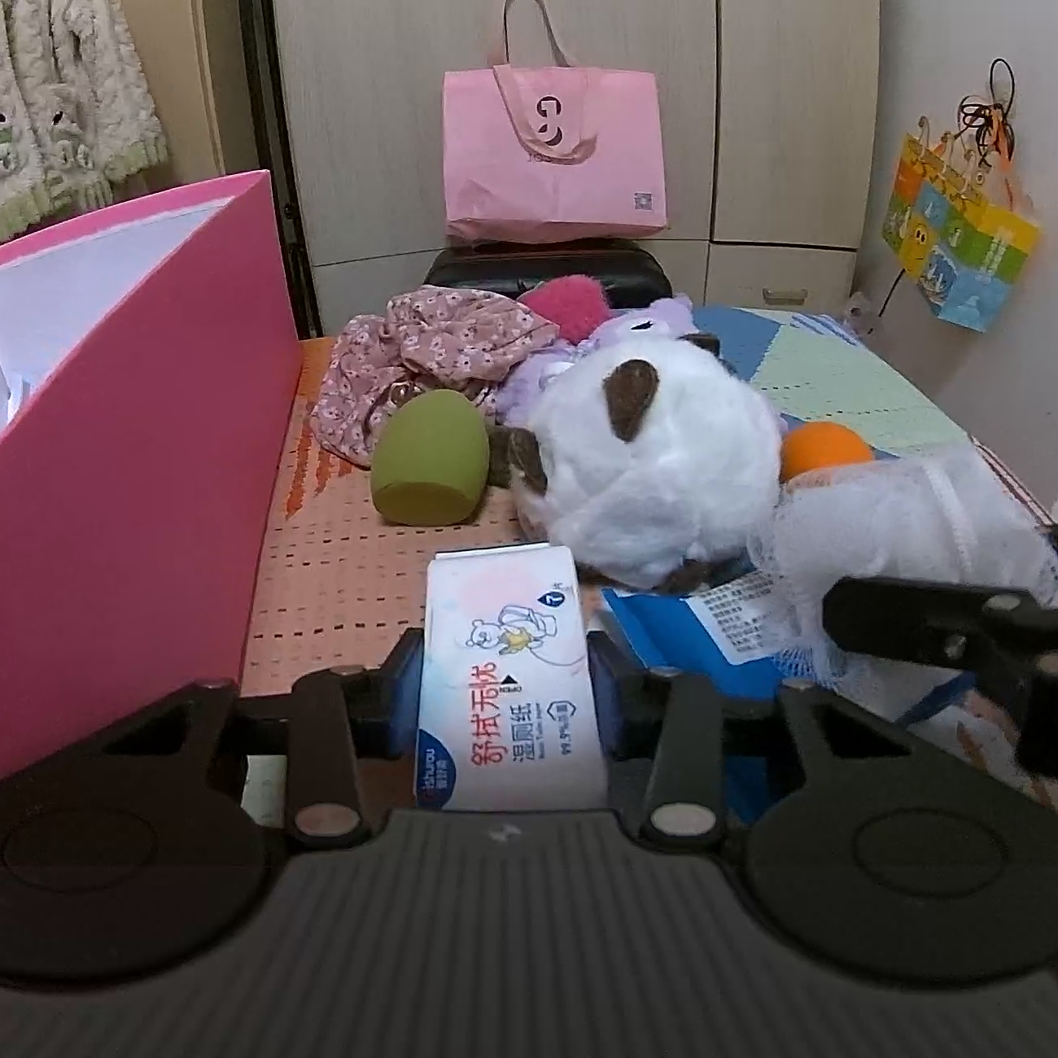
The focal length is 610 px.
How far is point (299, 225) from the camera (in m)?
0.924
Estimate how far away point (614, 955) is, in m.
0.041
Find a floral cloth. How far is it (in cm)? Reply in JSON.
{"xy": [430, 359], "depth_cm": 23.8}
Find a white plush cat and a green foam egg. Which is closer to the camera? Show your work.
White plush cat: at (657, 456), depth: about 15.1 cm
Green foam egg: at (426, 461), depth: about 19.5 cm
Compare the depths: 15.1 < 19.5
Closer: white plush cat
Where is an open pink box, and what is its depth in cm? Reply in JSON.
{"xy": [88, 456], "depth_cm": 9.5}
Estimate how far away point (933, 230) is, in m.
0.644
